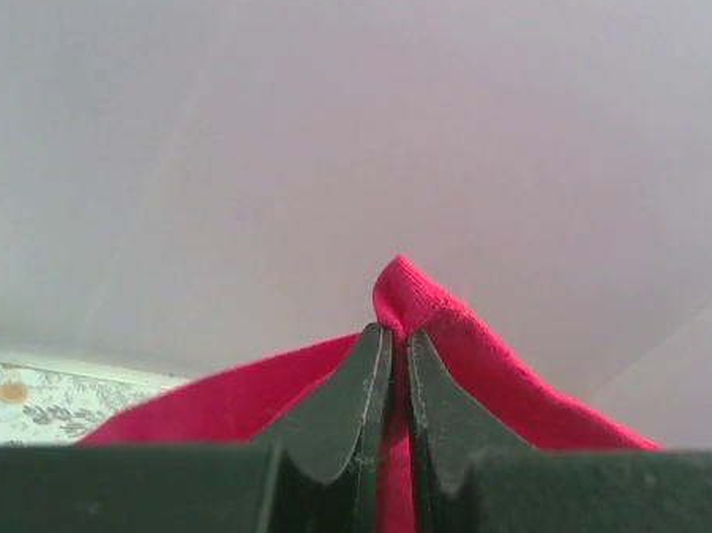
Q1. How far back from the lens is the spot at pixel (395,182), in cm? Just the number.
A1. 67.3

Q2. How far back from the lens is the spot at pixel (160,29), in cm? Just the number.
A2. 51.8

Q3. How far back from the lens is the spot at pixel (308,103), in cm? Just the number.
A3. 58.8

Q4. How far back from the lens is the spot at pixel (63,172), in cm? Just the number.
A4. 59.8

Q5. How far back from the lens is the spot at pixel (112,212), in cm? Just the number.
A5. 63.9

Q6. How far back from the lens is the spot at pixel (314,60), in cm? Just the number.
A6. 55.8

